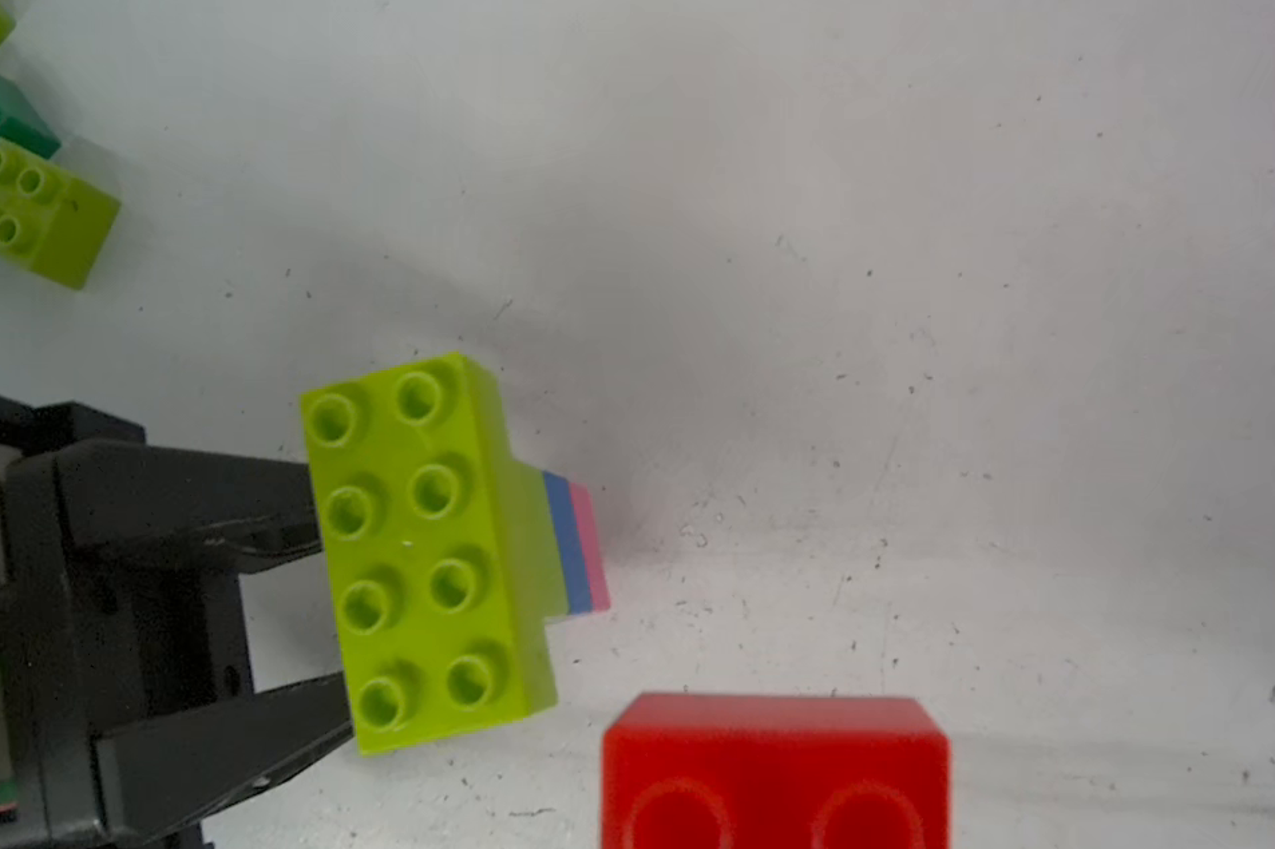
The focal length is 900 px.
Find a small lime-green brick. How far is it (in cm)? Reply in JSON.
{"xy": [39, 217], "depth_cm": 28.8}
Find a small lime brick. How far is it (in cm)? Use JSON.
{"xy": [440, 544], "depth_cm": 16.7}
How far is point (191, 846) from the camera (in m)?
0.205
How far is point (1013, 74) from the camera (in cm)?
26.9
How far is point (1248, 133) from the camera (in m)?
0.258
